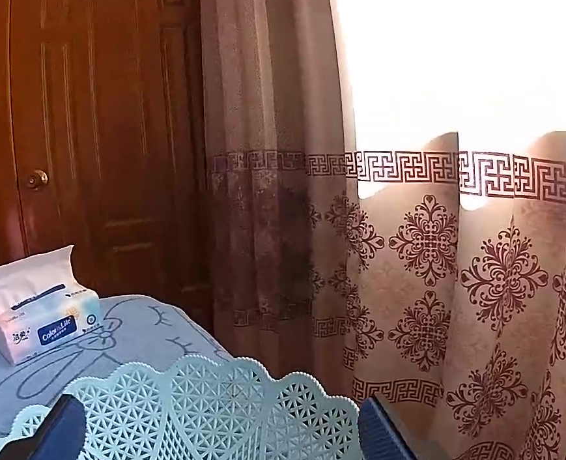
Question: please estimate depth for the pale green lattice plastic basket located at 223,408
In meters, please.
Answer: About 0.247m.

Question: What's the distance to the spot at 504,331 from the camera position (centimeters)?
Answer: About 44.8cm.

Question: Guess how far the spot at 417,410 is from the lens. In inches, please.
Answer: About 26.3in.

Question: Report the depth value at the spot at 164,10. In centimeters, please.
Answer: About 122.8cm.

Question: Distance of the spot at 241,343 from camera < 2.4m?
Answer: Yep.

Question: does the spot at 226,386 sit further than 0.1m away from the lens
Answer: Yep.

